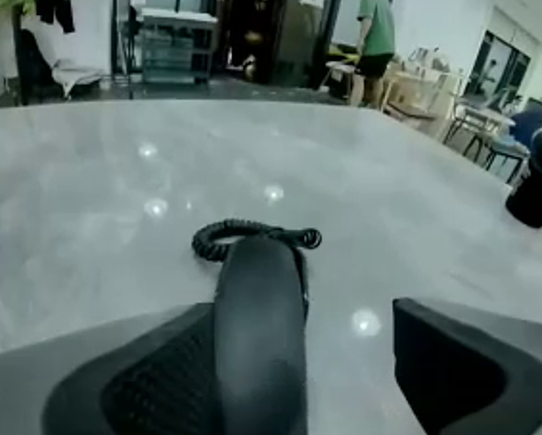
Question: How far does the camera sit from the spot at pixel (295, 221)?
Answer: Roughly 31.7 cm

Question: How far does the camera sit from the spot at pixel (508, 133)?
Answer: Roughly 187.6 cm

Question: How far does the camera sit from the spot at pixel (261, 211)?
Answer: Roughly 32.0 cm

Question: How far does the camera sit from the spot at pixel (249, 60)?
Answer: Roughly 321.4 cm

